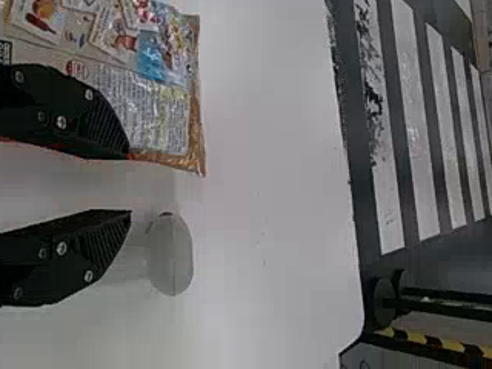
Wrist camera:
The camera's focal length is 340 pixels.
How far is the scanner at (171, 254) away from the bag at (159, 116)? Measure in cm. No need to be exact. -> 12
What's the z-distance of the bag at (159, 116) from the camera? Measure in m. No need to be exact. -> 0.29
